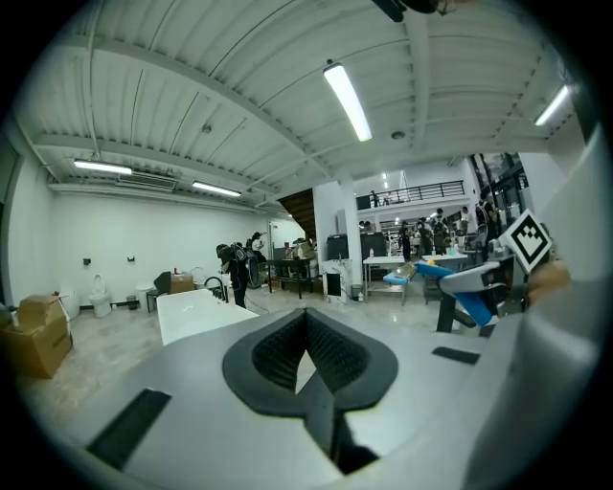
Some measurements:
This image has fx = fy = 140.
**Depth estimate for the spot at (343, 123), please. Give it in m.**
about 1.779 m

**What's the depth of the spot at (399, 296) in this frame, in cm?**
about 241.2 cm

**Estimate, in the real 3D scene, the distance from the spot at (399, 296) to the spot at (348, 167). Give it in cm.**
about 289.8 cm

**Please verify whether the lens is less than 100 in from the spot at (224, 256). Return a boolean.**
true

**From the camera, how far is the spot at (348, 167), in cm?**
about 290.2 cm

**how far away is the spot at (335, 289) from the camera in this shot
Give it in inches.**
about 102.6 in

